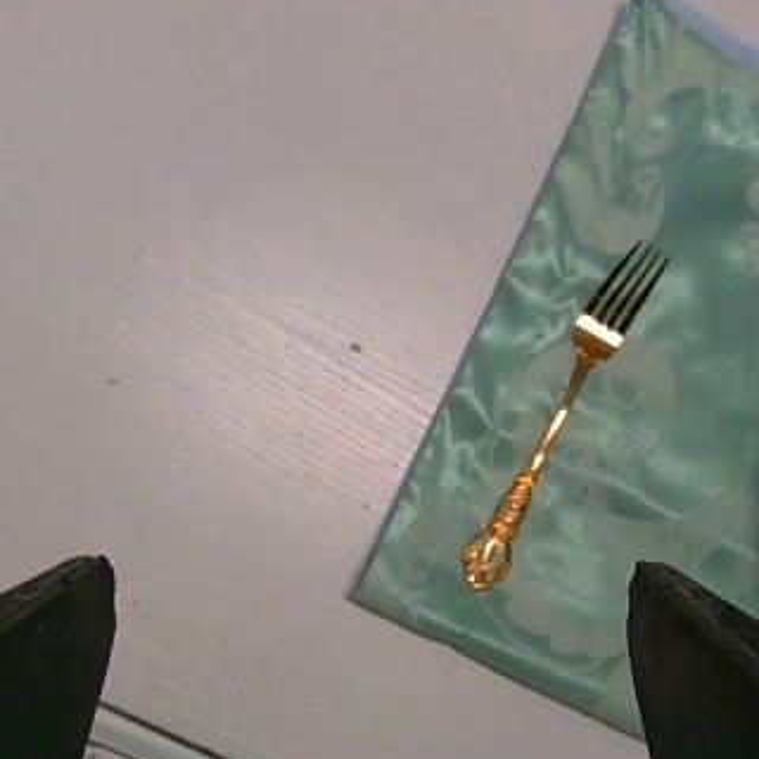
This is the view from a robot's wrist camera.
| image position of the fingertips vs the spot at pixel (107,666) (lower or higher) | Higher. |
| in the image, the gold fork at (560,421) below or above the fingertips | Above. |
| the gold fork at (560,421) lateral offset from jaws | Right 8.9 centimeters. |
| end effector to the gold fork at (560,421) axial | 25.4 centimeters. |
